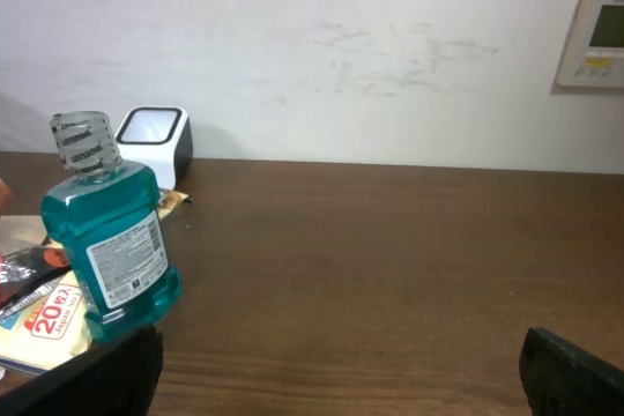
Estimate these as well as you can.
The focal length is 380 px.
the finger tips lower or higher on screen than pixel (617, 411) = higher
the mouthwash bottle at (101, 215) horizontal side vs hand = left
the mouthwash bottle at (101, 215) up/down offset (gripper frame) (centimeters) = down: 3.7
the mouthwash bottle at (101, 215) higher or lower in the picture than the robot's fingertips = higher
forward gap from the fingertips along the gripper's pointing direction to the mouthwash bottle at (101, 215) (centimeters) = 15.1
